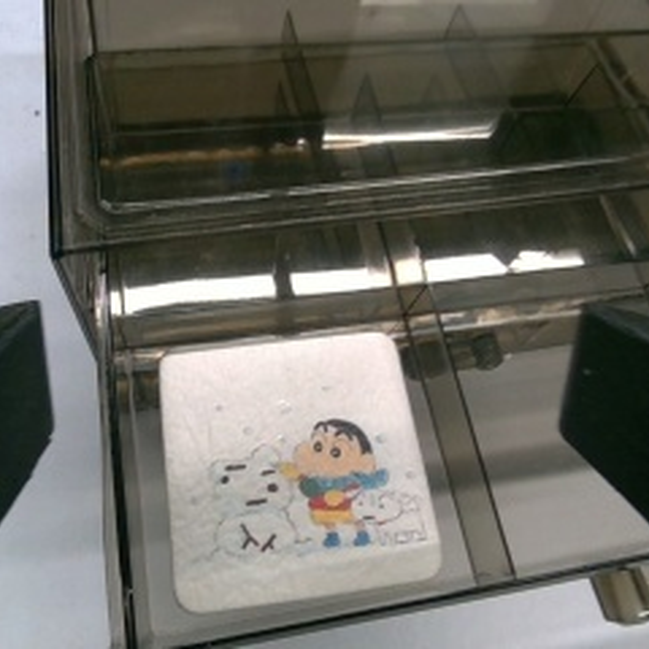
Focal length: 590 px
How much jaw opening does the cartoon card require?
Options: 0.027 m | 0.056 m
0.056 m
